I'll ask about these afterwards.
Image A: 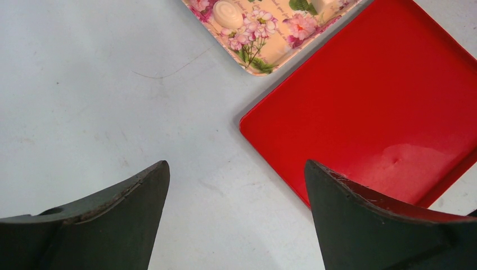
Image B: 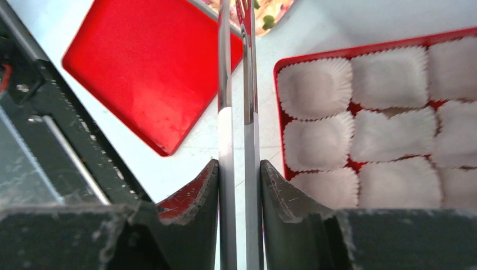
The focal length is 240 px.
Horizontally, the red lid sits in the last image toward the left.
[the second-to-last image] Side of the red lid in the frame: right.
